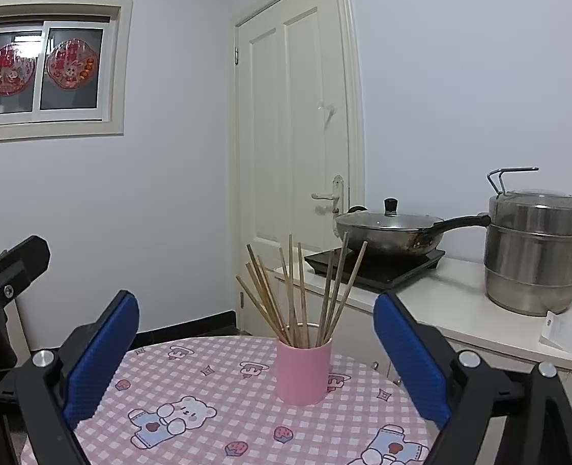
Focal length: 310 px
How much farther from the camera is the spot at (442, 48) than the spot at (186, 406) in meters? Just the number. 0.41
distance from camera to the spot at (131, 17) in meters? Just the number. 1.35
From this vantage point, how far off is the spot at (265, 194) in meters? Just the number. 1.67
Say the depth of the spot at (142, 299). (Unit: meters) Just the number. 1.66
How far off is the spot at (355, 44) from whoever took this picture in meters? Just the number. 1.07
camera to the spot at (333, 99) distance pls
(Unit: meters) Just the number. 1.22
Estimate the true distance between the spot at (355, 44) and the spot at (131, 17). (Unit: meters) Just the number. 1.31
